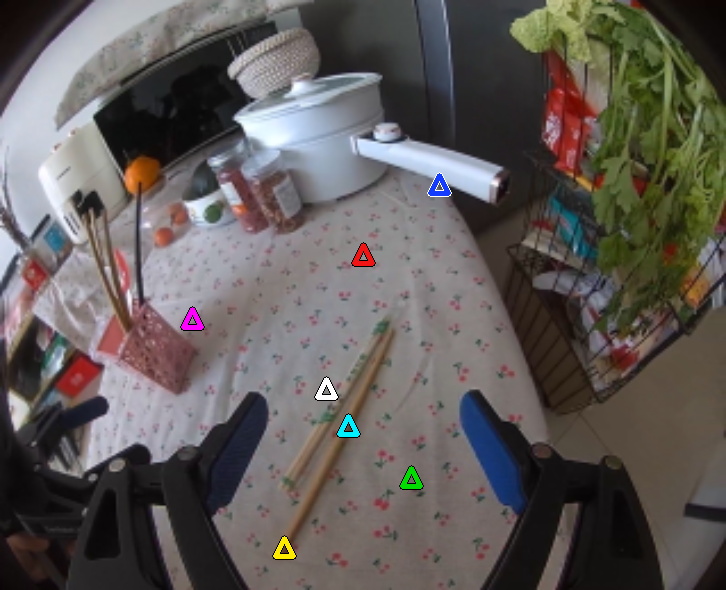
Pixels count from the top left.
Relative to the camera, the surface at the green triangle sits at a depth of 8 in.
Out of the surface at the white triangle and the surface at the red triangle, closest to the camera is the surface at the white triangle.
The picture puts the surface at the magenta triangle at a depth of 13 in.
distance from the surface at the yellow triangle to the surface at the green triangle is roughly 5 in
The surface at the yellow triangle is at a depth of 7 in.
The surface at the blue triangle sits 16 in from the camera.
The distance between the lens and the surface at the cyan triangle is 9 in.
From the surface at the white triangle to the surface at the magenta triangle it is 9 in.
